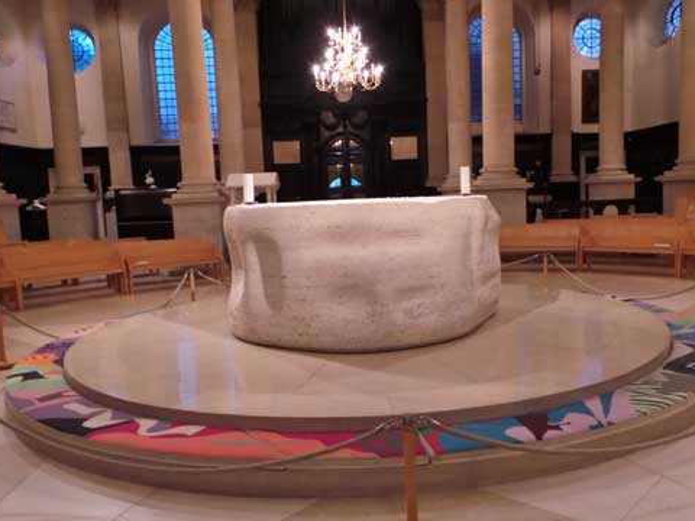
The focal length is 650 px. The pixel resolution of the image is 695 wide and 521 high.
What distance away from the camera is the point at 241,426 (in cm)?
407

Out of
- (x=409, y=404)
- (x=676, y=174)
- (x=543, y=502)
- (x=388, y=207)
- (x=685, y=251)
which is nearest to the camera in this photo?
(x=543, y=502)

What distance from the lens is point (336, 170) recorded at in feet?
73.8

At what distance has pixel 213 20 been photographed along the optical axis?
15405mm

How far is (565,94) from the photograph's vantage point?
22.6 metres

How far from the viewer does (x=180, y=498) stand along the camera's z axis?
144 inches

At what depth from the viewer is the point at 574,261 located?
12.5 m

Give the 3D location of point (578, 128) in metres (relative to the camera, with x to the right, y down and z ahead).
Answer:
(8.63, -4.95, 23.71)

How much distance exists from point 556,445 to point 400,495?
965 mm

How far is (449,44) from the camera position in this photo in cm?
1622

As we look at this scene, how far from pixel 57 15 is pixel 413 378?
15611 mm

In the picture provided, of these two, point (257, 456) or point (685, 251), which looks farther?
point (685, 251)

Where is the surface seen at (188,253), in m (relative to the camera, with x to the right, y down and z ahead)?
(-2.73, -0.11, 11.35)

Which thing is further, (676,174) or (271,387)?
(676,174)

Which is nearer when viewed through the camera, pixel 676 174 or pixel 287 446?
pixel 287 446

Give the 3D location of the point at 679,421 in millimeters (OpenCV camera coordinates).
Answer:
(2195, 1067, 4156)

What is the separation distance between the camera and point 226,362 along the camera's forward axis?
17.3 ft

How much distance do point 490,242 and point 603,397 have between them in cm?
213

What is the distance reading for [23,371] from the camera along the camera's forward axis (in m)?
5.90

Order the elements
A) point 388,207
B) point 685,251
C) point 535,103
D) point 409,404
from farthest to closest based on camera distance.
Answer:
point 535,103 → point 685,251 → point 388,207 → point 409,404

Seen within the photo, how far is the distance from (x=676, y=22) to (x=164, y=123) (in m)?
18.2

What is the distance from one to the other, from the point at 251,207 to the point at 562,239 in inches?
291

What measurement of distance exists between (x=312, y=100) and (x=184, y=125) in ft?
32.9
